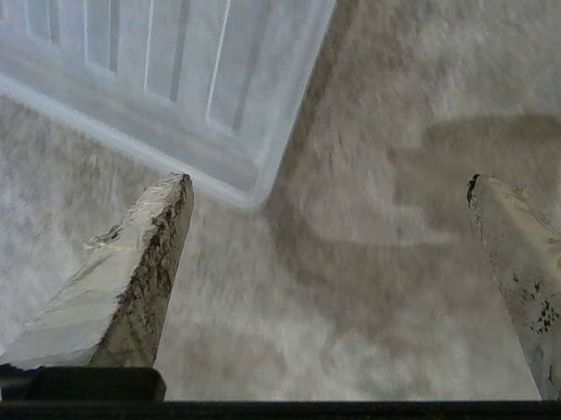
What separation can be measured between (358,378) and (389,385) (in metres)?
0.018

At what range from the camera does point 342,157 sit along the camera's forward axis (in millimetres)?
153

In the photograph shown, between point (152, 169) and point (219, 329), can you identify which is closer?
point (152, 169)

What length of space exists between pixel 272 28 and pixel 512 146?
0.095m

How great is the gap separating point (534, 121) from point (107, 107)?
17.8 centimetres

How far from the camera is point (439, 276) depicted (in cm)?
16.4

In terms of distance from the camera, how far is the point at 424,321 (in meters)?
0.179

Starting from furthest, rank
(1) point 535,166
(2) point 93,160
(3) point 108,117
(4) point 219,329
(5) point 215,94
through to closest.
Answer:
1. (4) point 219,329
2. (2) point 93,160
3. (3) point 108,117
4. (5) point 215,94
5. (1) point 535,166

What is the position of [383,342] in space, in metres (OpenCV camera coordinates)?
(0.055, 0.071, 0.196)

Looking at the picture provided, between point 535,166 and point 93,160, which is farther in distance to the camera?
point 93,160

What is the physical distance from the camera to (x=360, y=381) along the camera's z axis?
218 mm

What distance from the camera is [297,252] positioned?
0.186 metres

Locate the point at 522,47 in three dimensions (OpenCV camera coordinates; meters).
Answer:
(0.076, -0.051, 0.113)

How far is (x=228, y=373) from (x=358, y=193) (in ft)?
0.573

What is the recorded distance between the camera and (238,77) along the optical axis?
150mm

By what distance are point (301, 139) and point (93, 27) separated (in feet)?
0.329

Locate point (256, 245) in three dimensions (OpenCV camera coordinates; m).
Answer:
(-0.012, 0.018, 0.194)

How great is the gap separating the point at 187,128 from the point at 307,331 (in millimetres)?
127

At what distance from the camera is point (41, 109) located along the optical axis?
0.199 meters

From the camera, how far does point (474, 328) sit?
17.1cm

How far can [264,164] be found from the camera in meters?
0.167

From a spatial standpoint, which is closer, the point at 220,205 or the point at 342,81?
the point at 342,81

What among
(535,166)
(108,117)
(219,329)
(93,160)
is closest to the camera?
(535,166)
